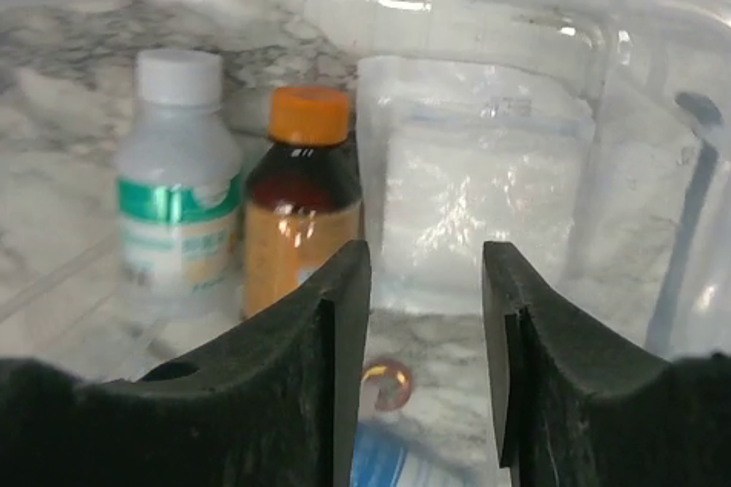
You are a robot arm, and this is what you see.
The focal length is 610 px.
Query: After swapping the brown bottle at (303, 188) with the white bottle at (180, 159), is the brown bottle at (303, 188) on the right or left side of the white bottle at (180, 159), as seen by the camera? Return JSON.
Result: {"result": "left"}
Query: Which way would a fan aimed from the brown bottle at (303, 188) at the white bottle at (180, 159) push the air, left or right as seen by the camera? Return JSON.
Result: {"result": "left"}
